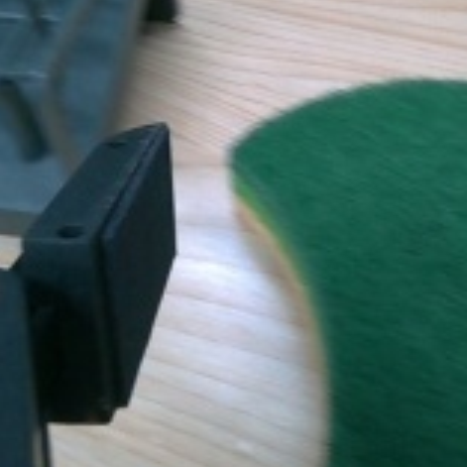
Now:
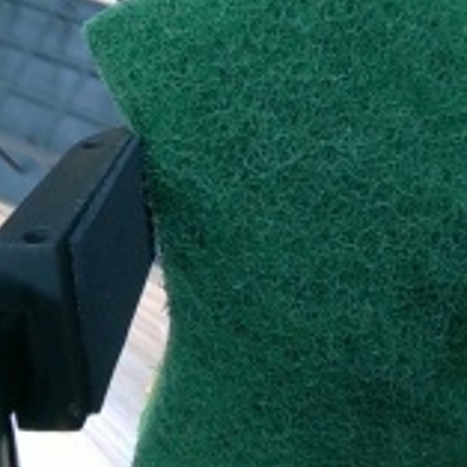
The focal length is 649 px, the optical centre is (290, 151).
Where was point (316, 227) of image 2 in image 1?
moved
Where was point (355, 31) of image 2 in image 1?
moved
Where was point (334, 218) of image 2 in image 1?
moved
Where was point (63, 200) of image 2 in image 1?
on the gripper
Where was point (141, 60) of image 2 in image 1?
moved
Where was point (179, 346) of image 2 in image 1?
moved
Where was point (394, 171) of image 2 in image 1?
moved
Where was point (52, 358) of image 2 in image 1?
on the gripper
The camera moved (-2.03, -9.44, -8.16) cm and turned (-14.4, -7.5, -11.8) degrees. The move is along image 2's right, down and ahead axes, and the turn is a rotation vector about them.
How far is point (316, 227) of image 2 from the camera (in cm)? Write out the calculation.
In image 1: it moved, so can't triangulate
Estimated depth ≈ 9.1 cm
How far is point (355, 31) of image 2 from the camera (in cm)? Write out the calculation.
In image 1: it moved, so can't triangulate
Estimated depth ≈ 8.7 cm
